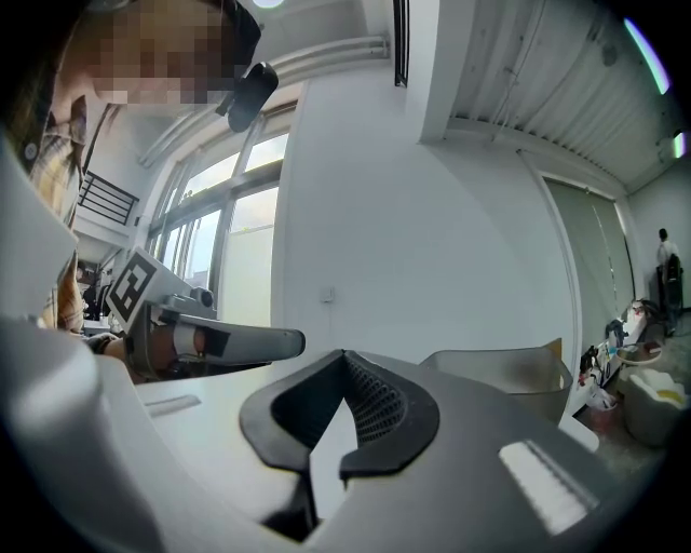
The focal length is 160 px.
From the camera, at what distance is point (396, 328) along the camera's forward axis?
0.843 meters

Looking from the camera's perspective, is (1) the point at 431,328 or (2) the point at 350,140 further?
(2) the point at 350,140

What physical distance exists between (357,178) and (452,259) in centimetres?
83.1

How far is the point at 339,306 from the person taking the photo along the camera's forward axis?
0.921 metres

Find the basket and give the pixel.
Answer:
(509, 373)

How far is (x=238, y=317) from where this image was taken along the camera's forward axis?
140.6cm

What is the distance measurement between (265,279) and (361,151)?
4.482 feet

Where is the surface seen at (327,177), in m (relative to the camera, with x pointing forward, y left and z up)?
(1.113, 0.135, 0.693)

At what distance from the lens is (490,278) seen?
2.624 feet

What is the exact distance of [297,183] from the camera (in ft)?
3.774

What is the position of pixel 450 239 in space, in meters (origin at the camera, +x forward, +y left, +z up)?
(0.886, -0.639, 0.193)

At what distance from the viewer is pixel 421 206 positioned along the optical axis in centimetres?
95.5

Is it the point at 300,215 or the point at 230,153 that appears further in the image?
the point at 230,153

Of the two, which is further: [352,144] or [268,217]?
[268,217]

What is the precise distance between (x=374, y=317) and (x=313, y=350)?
0.404 meters

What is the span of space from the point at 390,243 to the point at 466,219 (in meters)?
0.550

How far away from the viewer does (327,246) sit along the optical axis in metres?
1.004

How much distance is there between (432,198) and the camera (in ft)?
3.131
